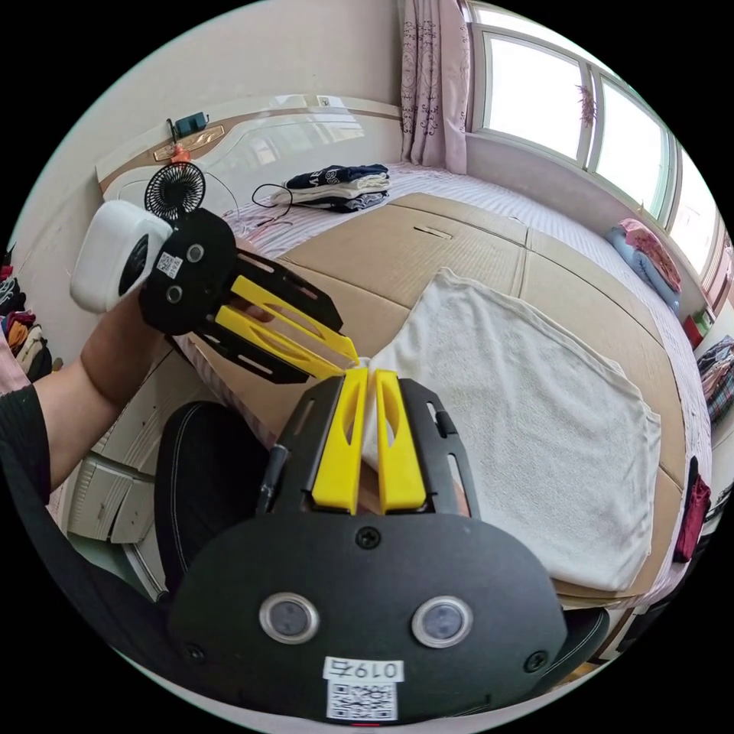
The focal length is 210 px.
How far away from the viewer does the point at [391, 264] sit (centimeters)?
Somewhere near 50.1 cm.
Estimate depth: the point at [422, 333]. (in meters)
Somewhere near 0.347 m.
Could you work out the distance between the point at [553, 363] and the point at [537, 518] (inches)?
That's roughly 10.8 in.
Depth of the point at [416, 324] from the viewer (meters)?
Somewhere near 0.358 m.
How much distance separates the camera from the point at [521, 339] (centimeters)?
34.3 cm.
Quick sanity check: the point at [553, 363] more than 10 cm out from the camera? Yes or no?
yes
